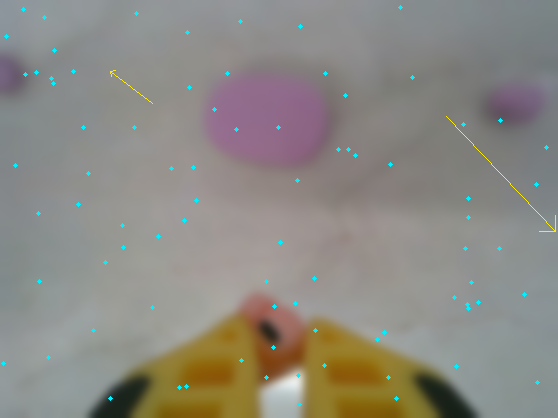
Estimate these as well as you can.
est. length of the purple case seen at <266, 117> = 2 inches
